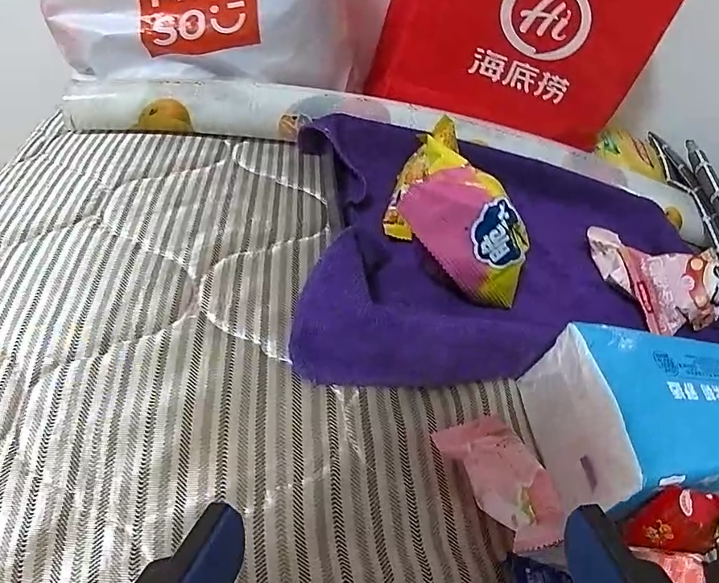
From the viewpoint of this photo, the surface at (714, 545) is 6.2 inches away.
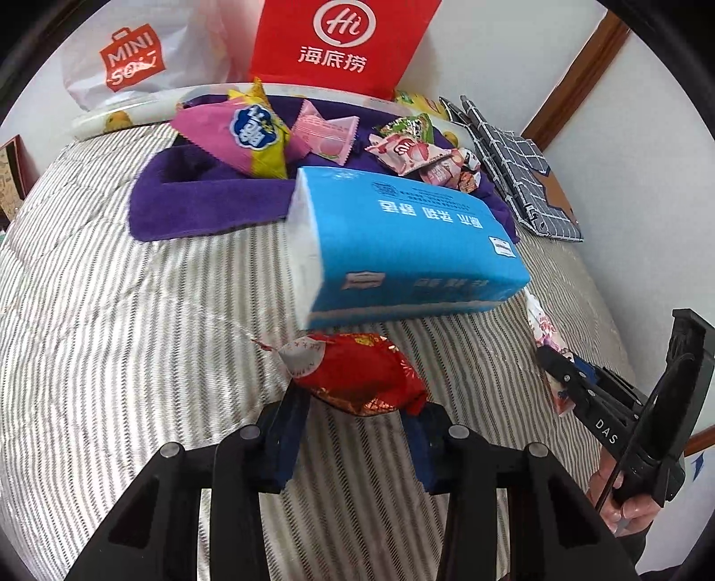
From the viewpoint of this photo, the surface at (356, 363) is 3.5 inches away.
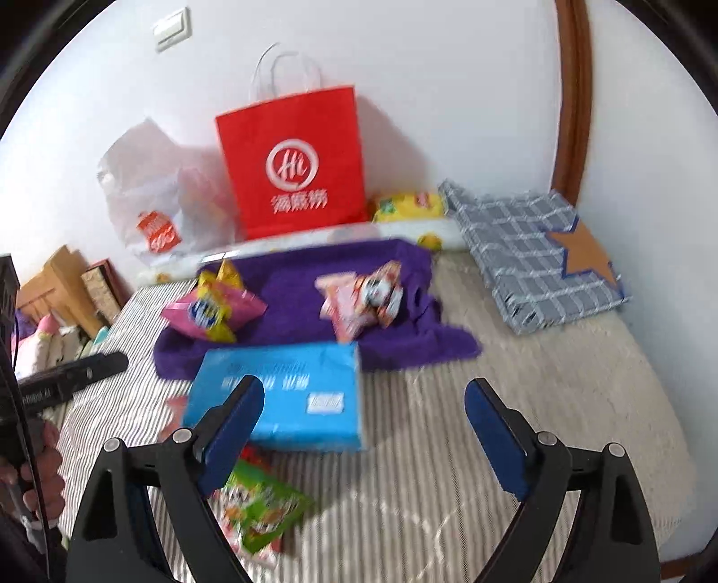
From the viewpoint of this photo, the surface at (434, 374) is 10.7 inches away.
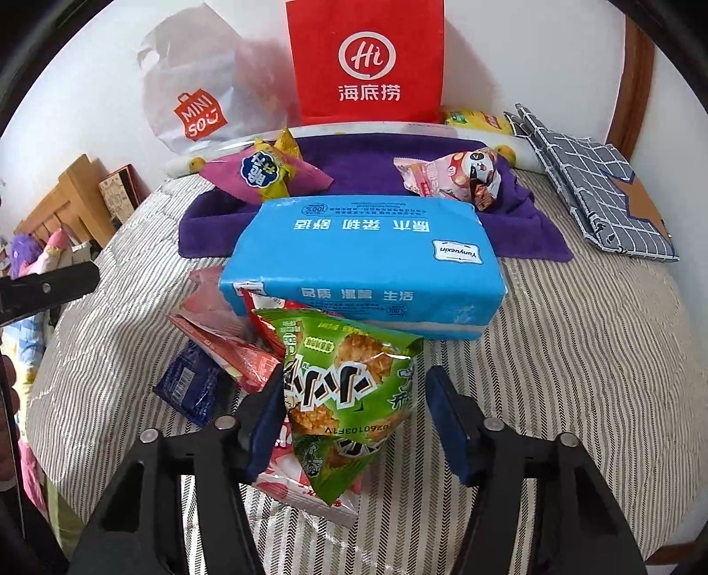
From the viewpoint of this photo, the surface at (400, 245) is 5.5 inches away.
